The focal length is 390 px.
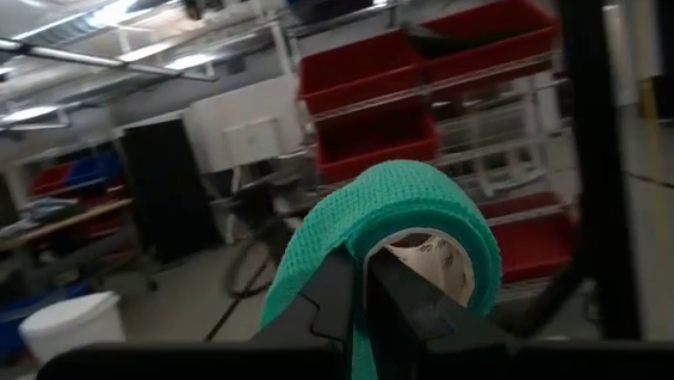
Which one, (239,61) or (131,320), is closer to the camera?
(131,320)

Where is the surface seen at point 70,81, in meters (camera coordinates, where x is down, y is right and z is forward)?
(-1.306, -3.217, 4.550)

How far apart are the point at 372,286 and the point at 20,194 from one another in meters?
5.417

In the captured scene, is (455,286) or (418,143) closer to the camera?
(455,286)

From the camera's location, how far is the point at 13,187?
4165 mm

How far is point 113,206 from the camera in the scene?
3626 millimetres

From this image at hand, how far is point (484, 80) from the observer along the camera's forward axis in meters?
1.741

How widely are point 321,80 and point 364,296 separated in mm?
1903

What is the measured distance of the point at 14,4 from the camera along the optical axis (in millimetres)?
3441

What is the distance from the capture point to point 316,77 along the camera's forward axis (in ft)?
6.350

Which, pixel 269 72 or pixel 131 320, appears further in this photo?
pixel 269 72

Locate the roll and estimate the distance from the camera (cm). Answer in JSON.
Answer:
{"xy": [401, 213], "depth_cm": 10.1}

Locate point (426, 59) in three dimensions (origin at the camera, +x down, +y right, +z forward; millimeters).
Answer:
(-590, 402, 1764)

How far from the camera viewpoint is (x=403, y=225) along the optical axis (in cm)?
10.2

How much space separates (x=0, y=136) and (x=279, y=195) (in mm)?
5778

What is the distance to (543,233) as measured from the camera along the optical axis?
196.1cm

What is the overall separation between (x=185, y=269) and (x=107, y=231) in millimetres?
930

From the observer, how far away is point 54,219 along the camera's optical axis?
313.6 cm
